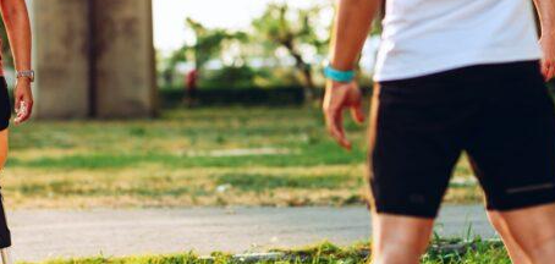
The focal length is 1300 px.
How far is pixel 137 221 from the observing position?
958 centimetres

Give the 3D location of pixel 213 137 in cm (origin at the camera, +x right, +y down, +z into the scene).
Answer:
(-118, 10, 2402)

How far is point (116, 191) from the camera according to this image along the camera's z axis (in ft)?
41.2

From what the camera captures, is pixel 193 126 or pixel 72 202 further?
pixel 193 126

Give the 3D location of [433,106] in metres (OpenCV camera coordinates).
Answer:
(0.41, -0.07, 3.49)

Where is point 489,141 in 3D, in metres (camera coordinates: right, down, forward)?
(0.57, 0.02, 3.52)

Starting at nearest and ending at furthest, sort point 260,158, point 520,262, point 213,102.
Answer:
point 520,262
point 260,158
point 213,102

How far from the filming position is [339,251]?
24.1 feet

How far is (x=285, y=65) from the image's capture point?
58704 mm

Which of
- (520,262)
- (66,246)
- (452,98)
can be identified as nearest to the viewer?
(452,98)

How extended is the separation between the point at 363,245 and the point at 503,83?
13.7 ft

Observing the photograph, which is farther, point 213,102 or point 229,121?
point 213,102

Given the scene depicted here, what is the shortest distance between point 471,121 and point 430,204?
0.25m

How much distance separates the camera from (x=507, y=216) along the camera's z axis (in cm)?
358

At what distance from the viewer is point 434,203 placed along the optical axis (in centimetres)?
354

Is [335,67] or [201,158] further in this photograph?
[201,158]

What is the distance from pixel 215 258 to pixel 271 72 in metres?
50.9

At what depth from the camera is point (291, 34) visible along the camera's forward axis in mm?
49455

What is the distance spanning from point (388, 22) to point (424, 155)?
393mm

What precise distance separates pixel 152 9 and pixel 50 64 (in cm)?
293

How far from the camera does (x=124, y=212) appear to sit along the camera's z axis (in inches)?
410

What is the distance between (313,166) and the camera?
15498mm

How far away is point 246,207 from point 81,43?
73.8ft
